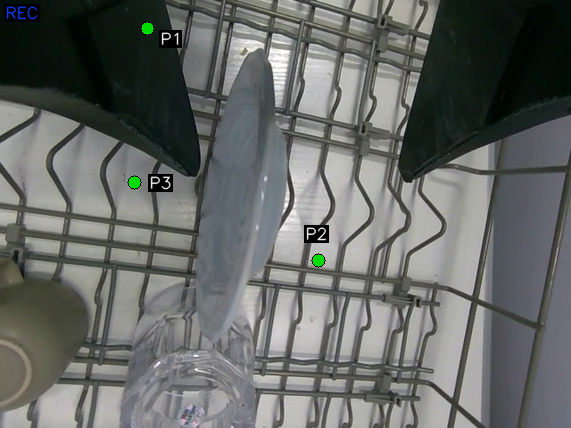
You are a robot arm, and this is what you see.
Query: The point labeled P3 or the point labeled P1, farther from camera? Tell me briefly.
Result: The point labeled P3, I'd say.
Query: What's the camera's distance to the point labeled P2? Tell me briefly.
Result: Its depth is about 28.0 centimeters.
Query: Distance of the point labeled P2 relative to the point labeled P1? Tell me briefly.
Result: About 21.5 centimeters.
